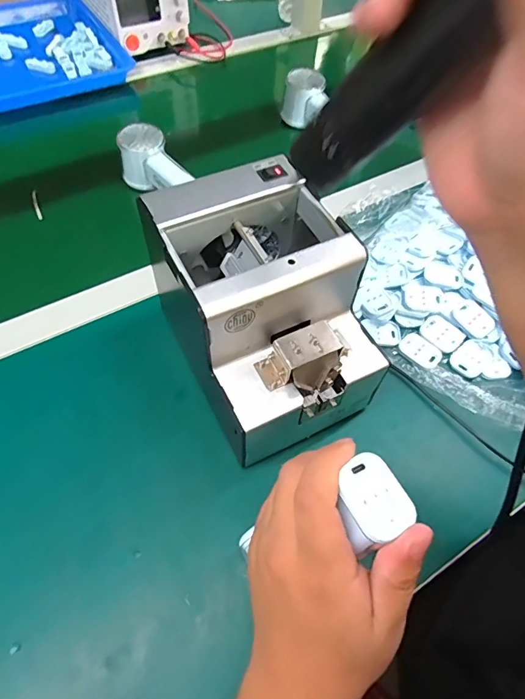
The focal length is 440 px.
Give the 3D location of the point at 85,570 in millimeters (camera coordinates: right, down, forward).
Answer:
(-127, 159, 317)

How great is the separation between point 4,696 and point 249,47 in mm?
948

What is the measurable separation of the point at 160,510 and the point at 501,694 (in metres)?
0.32

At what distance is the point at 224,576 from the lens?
31.8 centimetres

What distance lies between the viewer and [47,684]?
281mm

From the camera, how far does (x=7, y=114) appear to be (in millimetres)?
697

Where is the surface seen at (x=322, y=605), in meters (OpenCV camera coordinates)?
(0.027, 0.115, 0.198)

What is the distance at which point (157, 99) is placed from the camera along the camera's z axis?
88.6 centimetres

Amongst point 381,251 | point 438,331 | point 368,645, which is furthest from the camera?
point 381,251

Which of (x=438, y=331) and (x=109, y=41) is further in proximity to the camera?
(x=109, y=41)

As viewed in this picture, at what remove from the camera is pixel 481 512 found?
0.35 m

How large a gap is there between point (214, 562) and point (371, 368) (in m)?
0.18

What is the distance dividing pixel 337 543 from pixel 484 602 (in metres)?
0.35

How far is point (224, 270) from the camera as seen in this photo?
347 mm

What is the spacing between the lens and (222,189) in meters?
0.33

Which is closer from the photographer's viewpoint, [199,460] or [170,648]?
[170,648]

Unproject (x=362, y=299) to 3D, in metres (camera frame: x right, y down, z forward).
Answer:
(0.103, -0.051, 0.455)

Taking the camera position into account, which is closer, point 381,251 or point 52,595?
point 52,595

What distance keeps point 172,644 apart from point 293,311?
247mm

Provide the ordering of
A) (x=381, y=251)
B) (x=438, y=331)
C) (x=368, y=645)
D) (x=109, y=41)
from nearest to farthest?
(x=368, y=645)
(x=438, y=331)
(x=381, y=251)
(x=109, y=41)

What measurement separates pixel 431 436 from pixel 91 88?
733 millimetres

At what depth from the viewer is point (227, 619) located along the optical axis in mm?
303

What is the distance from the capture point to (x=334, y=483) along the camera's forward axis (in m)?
0.20
